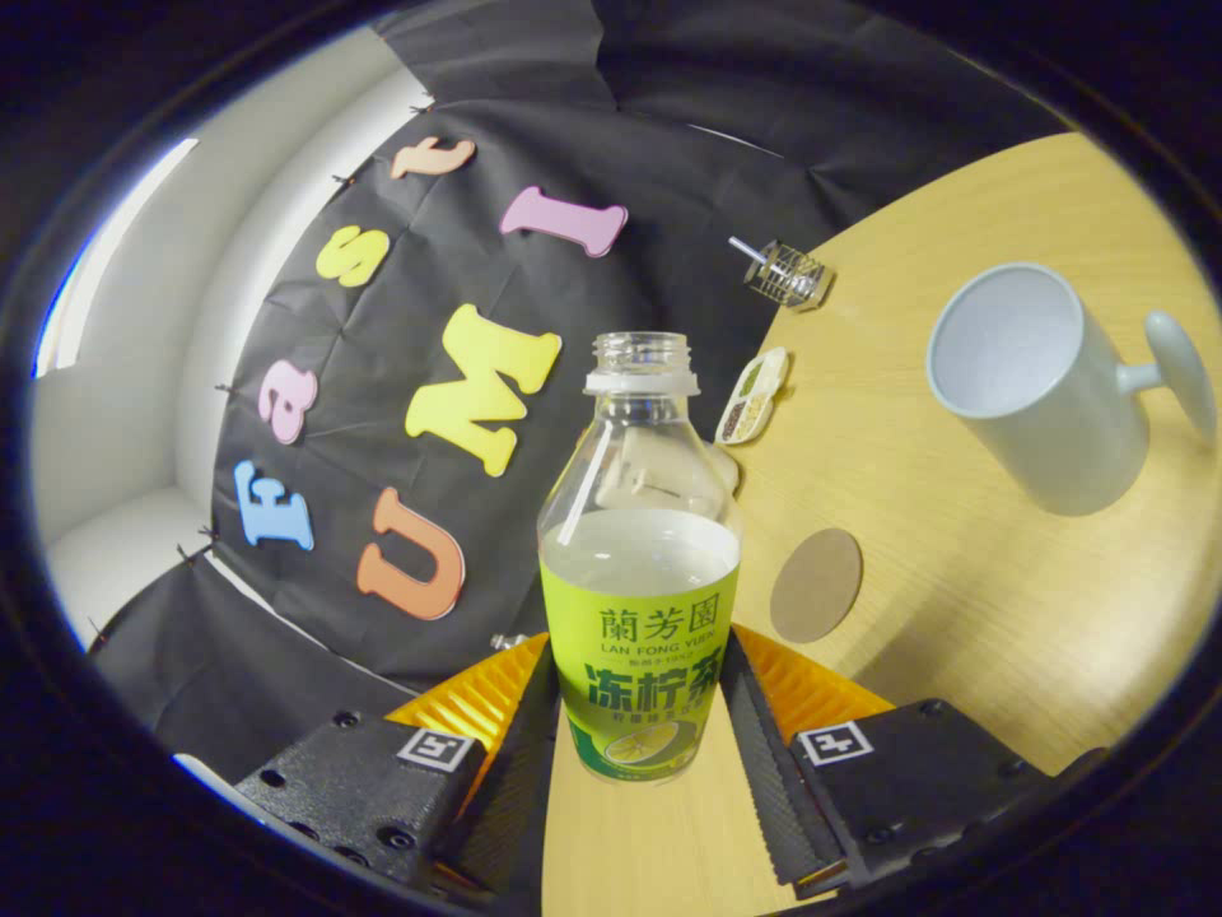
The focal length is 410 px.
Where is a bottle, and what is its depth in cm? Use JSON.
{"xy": [639, 530], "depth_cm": 10.1}
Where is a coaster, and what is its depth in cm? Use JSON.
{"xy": [815, 590], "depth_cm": 29.3}
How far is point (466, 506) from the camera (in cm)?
83.4
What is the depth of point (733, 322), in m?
0.774
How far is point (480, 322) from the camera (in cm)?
78.8
